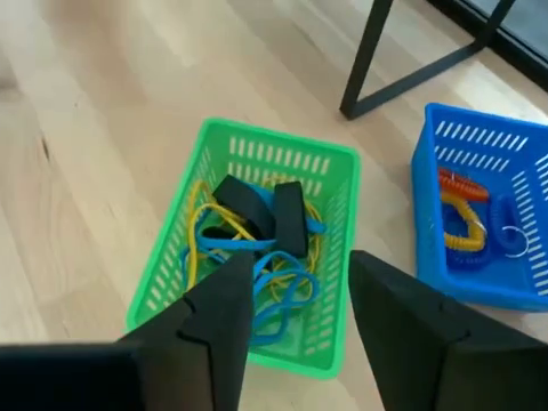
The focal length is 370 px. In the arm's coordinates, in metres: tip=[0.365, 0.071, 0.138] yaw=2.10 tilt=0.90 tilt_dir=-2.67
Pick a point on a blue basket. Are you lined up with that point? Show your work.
Blue basket: at (507, 217)
Going straight down, the gripper lands at: (270, 353)
Offset right in the picture ≈ 0.196 m
Offset up in the picture ≈ 0.109 m
Picture right, in the arm's axes = (cos(yaw), sin(yaw)) = (cos(2.10), sin(2.10)) = (-0.505, 0.863)
Picture up, in the arm's axes = (-sin(yaw), cos(yaw)) = (-0.863, -0.505)
Move = offset right × picture right + offset up × picture up = 0.196 × (-0.505, 0.863) + 0.109 × (-0.863, -0.505) = (-0.193, 0.114) m
New position = tip + move = (0.365, 0.071) + (-0.193, 0.114) = (0.172, 0.185) m
Distance to move = √((-0.193)² + 0.114²) = 0.224 m
Lined up (within 0.02 m)? 0.224 ≥ 0.02, so no
